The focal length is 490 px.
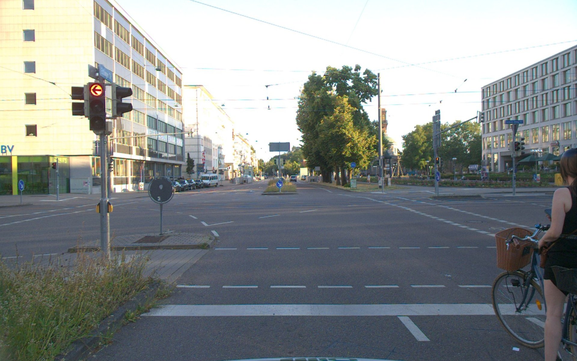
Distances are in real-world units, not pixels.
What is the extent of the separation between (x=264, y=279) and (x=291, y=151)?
3984 cm

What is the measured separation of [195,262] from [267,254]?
1789mm

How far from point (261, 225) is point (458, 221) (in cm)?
680

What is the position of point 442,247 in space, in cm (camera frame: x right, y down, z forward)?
(342, 152, 1111)

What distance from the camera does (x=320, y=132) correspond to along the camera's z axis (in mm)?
67881

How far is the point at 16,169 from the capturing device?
4895cm

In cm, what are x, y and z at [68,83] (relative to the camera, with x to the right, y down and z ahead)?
(-2470, -983, 5341)

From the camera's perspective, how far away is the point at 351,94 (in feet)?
213

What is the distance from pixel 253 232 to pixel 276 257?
163 inches

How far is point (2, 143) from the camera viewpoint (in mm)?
53425

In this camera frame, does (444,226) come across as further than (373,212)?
No

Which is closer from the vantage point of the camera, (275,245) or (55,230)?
(275,245)

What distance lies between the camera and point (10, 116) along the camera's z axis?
5337 centimetres

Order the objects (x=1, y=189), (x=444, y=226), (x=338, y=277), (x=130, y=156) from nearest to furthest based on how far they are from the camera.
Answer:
1. (x=338, y=277)
2. (x=444, y=226)
3. (x=1, y=189)
4. (x=130, y=156)

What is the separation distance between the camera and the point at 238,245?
1126 cm

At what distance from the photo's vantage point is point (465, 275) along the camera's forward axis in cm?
797

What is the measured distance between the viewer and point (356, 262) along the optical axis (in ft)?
29.7

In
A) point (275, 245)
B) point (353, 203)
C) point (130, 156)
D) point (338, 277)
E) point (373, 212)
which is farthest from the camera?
point (130, 156)

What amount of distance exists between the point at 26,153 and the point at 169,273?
2096 inches

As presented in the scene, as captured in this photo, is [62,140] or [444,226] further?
[62,140]

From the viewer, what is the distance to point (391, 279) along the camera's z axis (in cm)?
768

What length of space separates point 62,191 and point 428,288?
171ft

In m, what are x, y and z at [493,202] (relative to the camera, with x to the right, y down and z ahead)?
(9.94, 1.16, 24.10)
